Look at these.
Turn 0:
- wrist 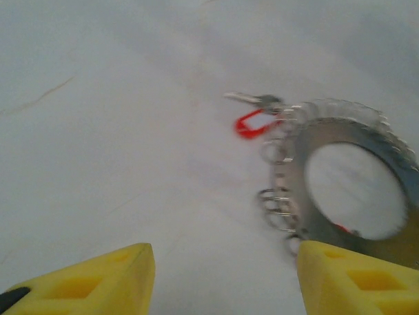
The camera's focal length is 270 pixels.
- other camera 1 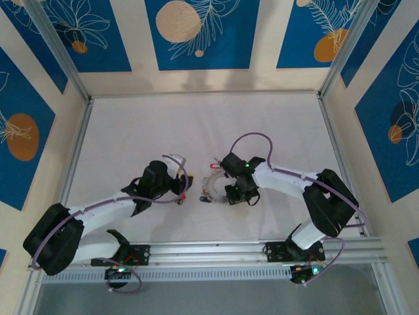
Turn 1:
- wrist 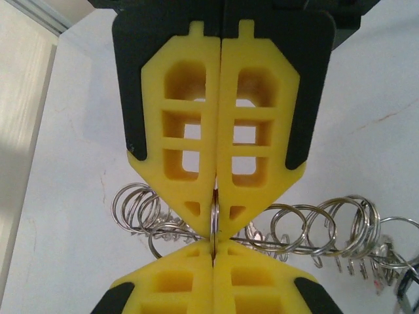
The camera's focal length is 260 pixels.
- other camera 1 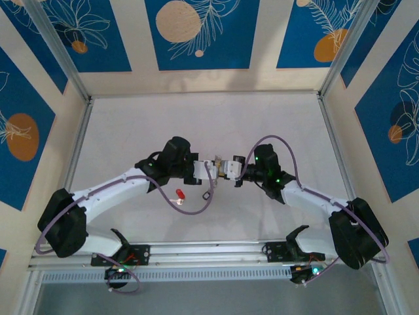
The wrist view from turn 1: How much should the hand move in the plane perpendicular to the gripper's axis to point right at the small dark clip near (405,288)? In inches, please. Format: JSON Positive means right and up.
{"right_in": 5.4, "up_in": -3.6}
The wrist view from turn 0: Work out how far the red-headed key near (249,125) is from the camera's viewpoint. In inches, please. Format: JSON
{"answer_in": 9.3}
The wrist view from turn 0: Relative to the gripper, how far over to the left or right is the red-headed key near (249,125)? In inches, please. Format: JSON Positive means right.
{"right_in": 0.9}
